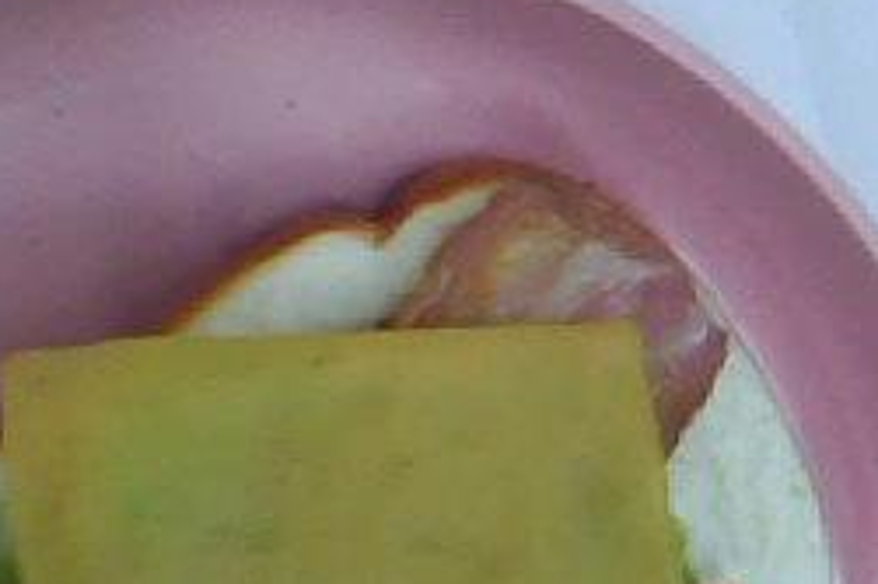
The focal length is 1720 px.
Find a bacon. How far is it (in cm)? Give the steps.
Pixel: (550, 250)
Opposite edges: (451, 237), (723, 359)
Span in pixels = sqrt((723 - 451)^2 + (359 - 237)^2) = 298 px
Actual span ≈ 4.2 cm
Depth = focal length * actual span / span in pixels = 1720 * 4.2 / 298 = 24.2 cm
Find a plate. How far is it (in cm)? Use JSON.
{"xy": [40, 145], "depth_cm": 22.5}
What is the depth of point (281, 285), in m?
0.224
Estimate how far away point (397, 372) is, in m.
0.218
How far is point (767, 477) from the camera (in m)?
0.245
